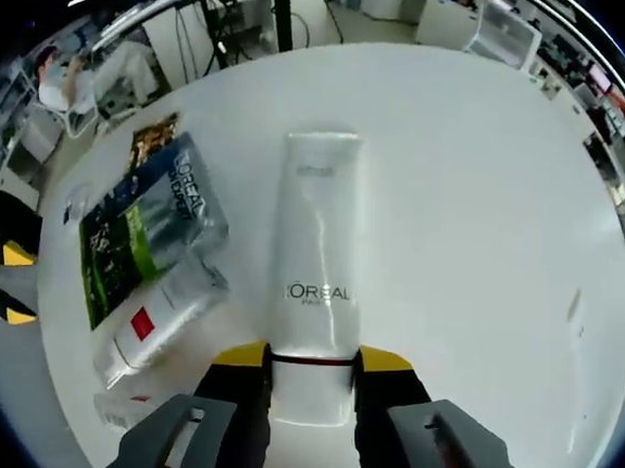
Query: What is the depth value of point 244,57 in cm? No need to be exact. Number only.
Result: 133
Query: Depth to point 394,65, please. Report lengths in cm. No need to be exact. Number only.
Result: 22
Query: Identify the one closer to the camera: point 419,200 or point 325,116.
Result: point 419,200
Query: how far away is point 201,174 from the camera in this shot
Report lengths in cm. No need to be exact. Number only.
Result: 16
